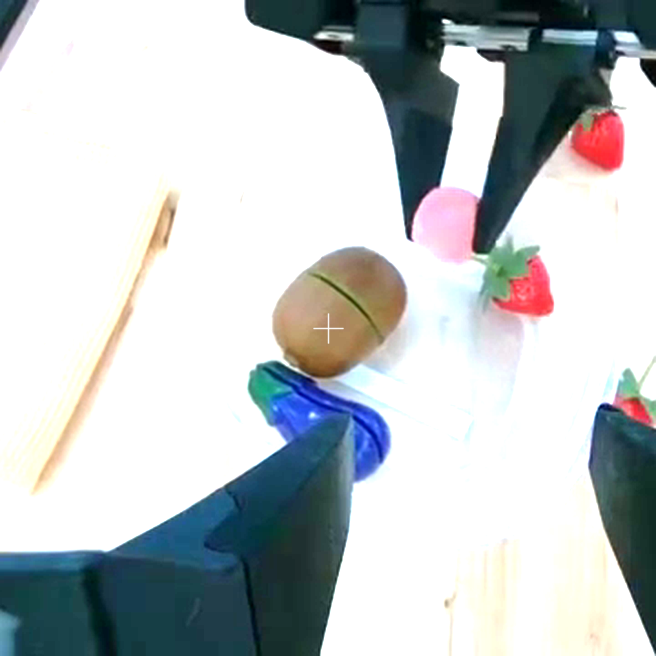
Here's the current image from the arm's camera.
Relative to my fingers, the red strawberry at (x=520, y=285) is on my right.
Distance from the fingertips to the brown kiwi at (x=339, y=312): 0.158 m.
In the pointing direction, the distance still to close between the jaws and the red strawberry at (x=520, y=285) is 0.185 m.
